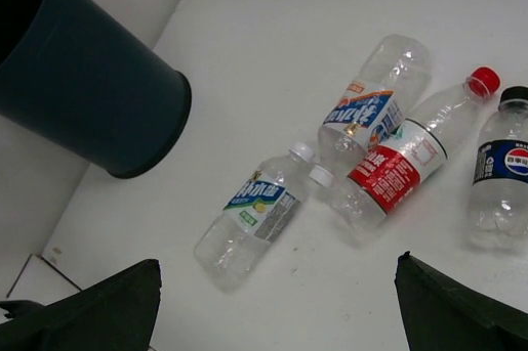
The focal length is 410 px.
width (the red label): 2.3 inches
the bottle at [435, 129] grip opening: 2.3 inches
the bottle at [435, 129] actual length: 8.6 inches
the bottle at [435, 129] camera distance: 16.3 inches
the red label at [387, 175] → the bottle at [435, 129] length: 2.7 inches
